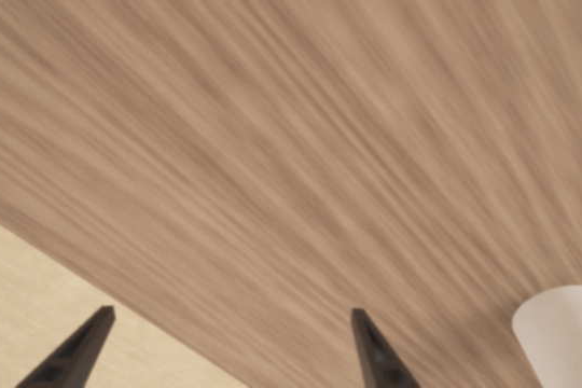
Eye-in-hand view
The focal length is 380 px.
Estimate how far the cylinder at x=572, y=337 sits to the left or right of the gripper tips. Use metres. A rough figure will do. 0.12 metres to the right
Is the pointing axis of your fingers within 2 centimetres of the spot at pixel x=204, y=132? No
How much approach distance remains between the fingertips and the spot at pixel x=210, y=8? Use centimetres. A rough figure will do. ~4 centimetres
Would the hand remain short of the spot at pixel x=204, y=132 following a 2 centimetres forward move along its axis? Yes
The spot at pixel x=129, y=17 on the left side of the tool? Yes
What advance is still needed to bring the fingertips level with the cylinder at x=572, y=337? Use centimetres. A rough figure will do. ~2 centimetres
